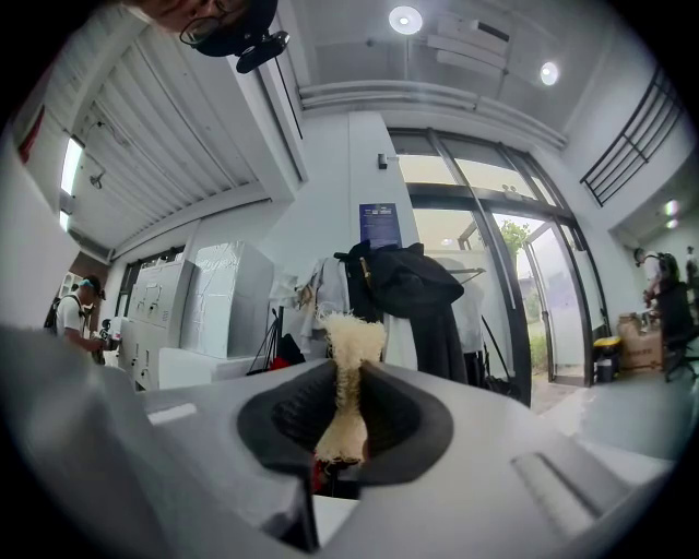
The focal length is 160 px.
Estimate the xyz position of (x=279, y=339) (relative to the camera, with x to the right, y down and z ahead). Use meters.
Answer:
(-0.382, 0.317, 0.797)

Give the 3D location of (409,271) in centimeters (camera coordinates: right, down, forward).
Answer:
(21.1, -2.8, 57.9)

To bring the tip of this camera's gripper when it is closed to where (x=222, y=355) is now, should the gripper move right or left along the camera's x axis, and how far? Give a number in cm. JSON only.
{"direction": "left", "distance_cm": 64.4}

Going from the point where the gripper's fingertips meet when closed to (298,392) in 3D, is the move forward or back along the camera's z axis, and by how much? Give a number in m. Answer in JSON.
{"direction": "back", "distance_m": 0.037}

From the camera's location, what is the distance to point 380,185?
142.0cm

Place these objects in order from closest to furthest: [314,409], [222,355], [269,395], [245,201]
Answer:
[269,395], [314,409], [222,355], [245,201]

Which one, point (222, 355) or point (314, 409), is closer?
point (314, 409)

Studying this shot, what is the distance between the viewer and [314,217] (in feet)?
4.444

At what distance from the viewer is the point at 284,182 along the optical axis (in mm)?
1286

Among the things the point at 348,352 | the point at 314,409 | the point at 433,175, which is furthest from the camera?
the point at 433,175

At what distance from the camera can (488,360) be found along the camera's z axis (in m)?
0.683

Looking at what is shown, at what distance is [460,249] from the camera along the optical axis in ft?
5.372

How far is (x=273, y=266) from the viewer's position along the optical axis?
1213 millimetres

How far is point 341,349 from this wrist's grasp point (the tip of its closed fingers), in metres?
0.009

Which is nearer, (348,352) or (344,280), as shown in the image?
(348,352)

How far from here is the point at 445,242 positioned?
5.507ft

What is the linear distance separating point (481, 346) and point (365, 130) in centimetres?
281.7

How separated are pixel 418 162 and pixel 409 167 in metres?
0.277

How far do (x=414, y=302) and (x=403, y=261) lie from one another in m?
0.174

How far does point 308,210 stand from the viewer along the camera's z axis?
4.581 feet

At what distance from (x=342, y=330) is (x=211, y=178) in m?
2.303

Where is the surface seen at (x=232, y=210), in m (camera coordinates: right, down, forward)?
(-1.357, -0.786, 1.543)

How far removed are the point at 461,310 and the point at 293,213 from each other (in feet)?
4.904

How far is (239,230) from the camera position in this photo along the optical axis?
1.411 m

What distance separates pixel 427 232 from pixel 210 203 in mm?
2610

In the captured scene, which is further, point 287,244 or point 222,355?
point 287,244

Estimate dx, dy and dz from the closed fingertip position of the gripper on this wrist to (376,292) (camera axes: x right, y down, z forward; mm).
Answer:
(104, -2, 523)
